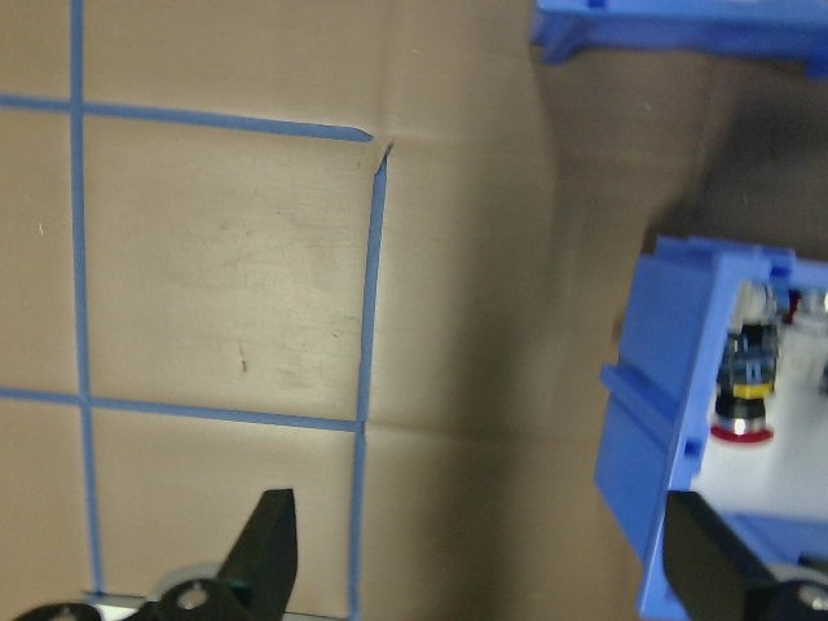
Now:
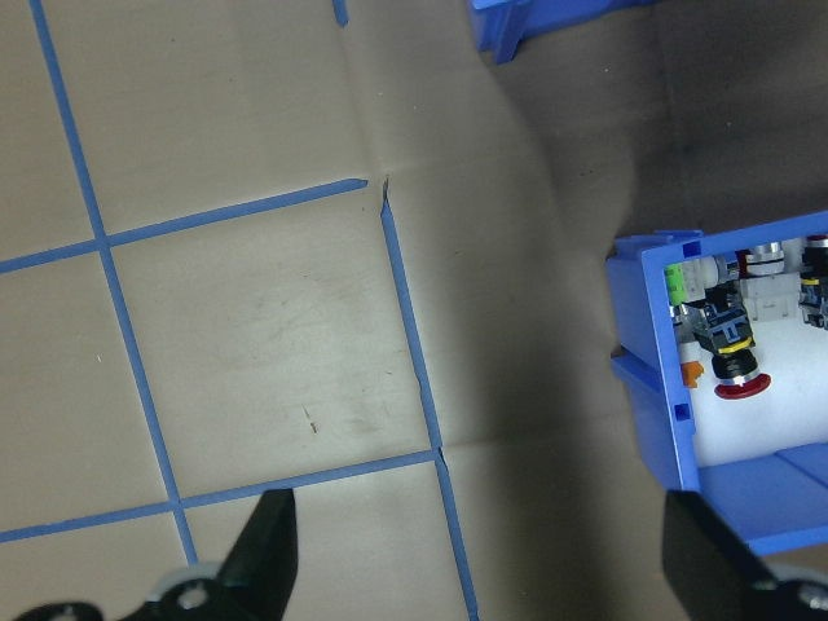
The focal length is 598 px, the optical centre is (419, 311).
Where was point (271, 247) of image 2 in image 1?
[253, 172]
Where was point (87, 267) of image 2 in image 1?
[53, 127]
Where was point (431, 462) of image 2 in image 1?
[352, 433]
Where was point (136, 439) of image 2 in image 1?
[58, 321]
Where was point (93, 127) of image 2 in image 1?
out of view
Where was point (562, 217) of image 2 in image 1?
[553, 239]
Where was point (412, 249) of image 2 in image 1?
[396, 221]
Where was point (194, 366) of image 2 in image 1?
[139, 268]
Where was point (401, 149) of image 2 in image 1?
[417, 116]
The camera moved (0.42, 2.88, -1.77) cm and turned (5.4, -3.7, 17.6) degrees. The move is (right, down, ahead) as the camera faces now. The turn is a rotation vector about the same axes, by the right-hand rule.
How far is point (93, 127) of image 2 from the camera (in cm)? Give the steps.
Same point in image 1: out of view, so can't triangulate
Depth by eye ≈ 49.0 cm
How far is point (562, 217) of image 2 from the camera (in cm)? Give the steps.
Same point in image 1: (553, 239)
Lens distortion: small
Without the rotation = (553, 239) rotated by (-5.4, 3.7, -17.6) degrees = (572, 251)
Disparity in y = 251 - 217 = 34 px
Pixels from centre = 251 - 311 = -60 px
Depth = (focal length · move down - pixels from centre · move ahead) / disparity = (598 · 2.88 - (-60) · (-1.77)) / 34 = (1722.24 - 106.2) / 34 = 1616.04 / 34 = 47.5 cm
